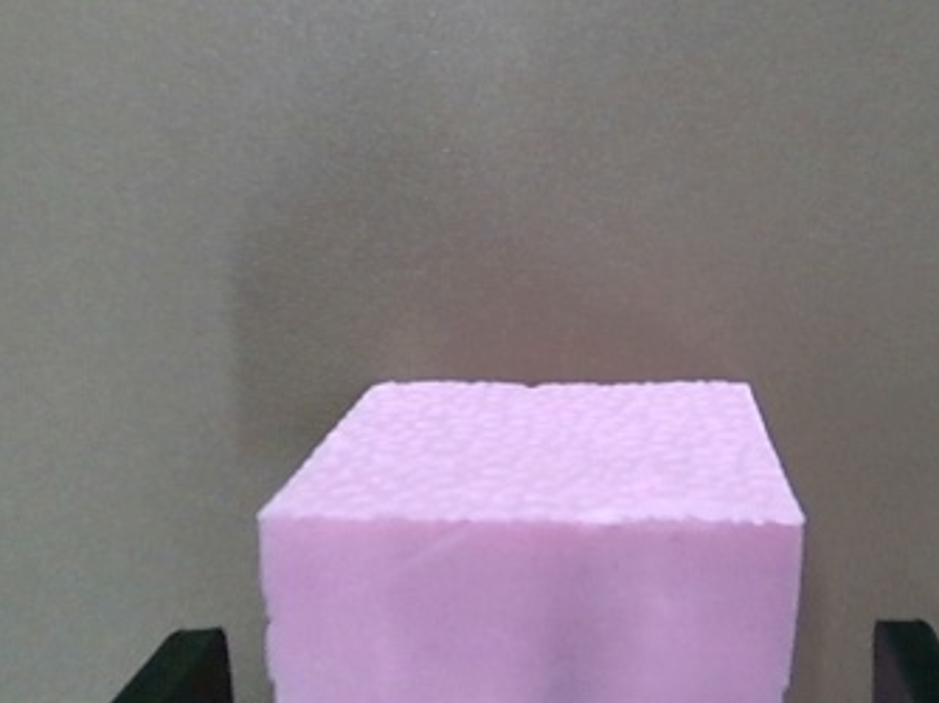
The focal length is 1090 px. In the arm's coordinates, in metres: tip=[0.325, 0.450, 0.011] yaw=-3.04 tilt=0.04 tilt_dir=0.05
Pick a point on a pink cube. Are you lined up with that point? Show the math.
Pink cube: at (535, 665)
Spot straight below the gripper: (553, 642)
Gap right in the picture ≈ 0.002 m
Gap up in the picture ≈ 0.018 m (measured in the arm's xy plane; from this camera angle, the point appears below the landing spot)
Picture right, in the arm's axes = (cos(yaw), sin(yaw)) = (cos(-3.04), sin(-3.04)) = (-0.995, -0.101)
Picture up, in the arm's axes = (-sin(yaw), cos(yaw)) = (0.101, -0.995)
Move = gap right × picture right + gap up × picture up = 0.002 × (-0.995, -0.101) + 0.018 × (0.101, -0.995) = (0.000, -0.018) m
Target = tip + move = (0.325, 0.450) + (0.000, -0.018) = (0.325, 0.432) m
Length of the move = √(0.000² + (-0.018)²) = 0.018 m
Lined up (within 0.02 m)? 0.018 < 0.02, so yes
